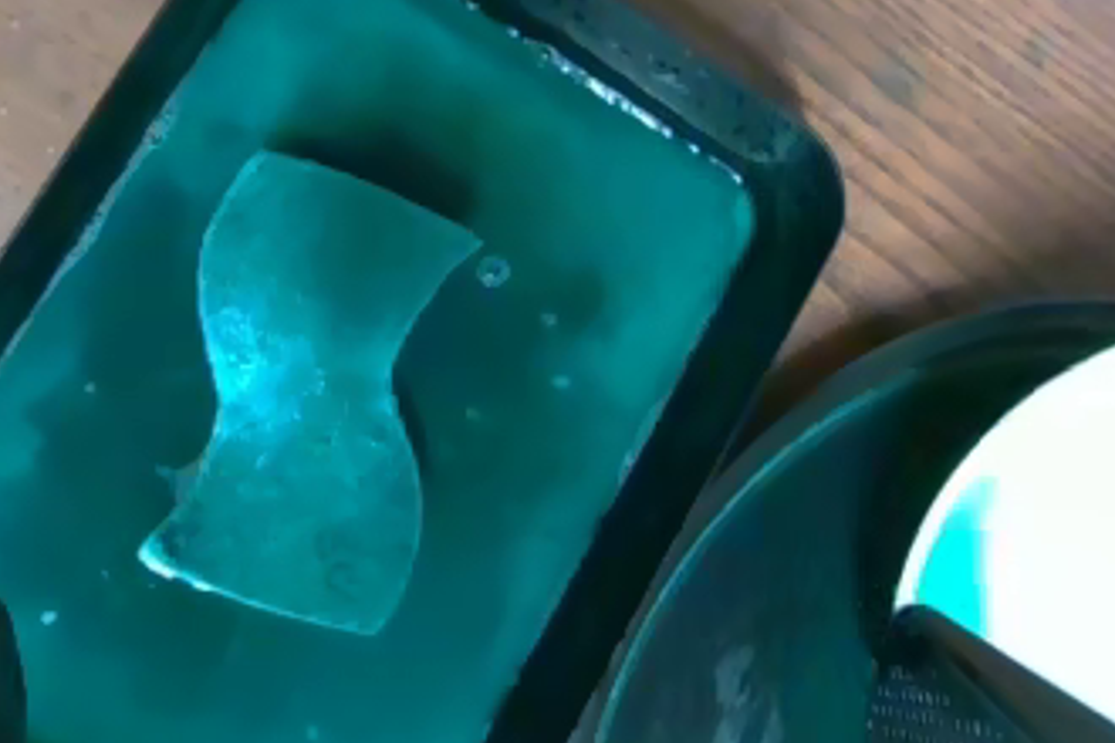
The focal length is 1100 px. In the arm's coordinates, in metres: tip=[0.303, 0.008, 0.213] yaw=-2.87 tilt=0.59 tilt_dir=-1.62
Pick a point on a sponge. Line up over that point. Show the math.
Sponge: pixel (315, 396)
Where the gripper would land: (284, 479)
Error right in the image ≈ 0.008 m
Error up in the image ≈ 0.022 m
Image right, in the arm's axes = (cos(yaw), sin(yaw)) = (cos(-2.87), sin(-2.87)) = (-0.963, -0.268)
Image up, in the arm's axes = (-sin(yaw), cos(yaw)) = (0.268, -0.963)
Move = error right · image right + error up · image up = 0.008 · (-0.963, -0.268) + 0.022 · (0.268, -0.963) = (-0.002, -0.023) m
New position = tip + move = (0.303, 0.008) + (-0.002, -0.023) = (0.301, -0.015) m
Length of the move = √((-0.002)² + (-0.023)²) = 0.023 m
Lined up before moving (within 0.02 m)? 0.023 ≥ 0.02, so no
